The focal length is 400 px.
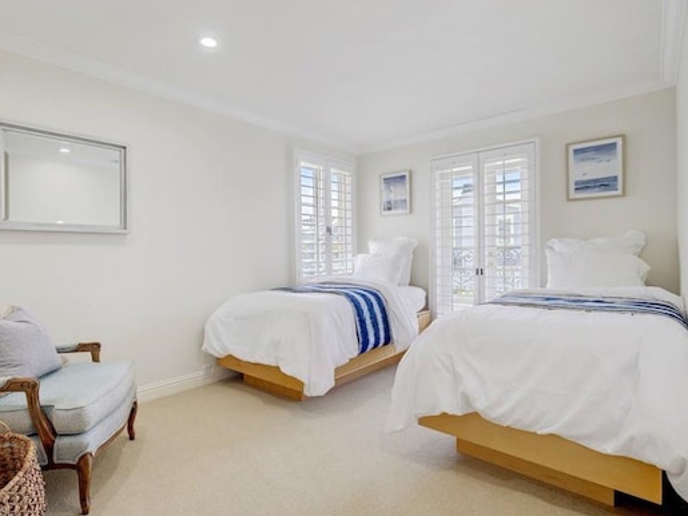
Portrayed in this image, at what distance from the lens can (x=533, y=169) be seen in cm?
406

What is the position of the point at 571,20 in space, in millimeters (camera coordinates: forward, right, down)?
(2500, 1342, -1415)

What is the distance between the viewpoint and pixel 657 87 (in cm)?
347

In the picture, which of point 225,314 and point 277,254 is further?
point 277,254

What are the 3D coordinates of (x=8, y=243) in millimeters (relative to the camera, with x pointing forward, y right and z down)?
(2353, -2106, -88)

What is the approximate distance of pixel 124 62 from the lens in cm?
274

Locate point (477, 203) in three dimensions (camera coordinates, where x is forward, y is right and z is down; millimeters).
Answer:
(4360, 1389, -572)

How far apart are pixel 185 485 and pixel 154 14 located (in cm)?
256

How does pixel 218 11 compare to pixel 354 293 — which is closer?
pixel 218 11

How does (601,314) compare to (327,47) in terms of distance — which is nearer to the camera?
(601,314)

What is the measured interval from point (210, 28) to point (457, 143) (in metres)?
2.99

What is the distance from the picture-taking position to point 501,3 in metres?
2.30

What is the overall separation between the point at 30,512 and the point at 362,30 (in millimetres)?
2780

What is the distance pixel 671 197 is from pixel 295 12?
3.27 meters

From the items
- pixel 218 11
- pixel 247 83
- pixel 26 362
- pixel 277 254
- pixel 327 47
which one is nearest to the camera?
pixel 26 362

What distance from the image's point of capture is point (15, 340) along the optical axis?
188 cm

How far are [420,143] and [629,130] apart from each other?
1.98m

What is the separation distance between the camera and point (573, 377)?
5.88 ft

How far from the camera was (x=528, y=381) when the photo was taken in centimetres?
189

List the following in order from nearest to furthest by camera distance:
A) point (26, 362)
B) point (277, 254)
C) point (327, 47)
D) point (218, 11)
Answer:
point (26, 362), point (218, 11), point (327, 47), point (277, 254)

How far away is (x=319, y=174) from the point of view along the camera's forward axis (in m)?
4.73

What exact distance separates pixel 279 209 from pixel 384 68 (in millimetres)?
1803

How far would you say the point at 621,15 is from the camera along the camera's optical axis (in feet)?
8.11
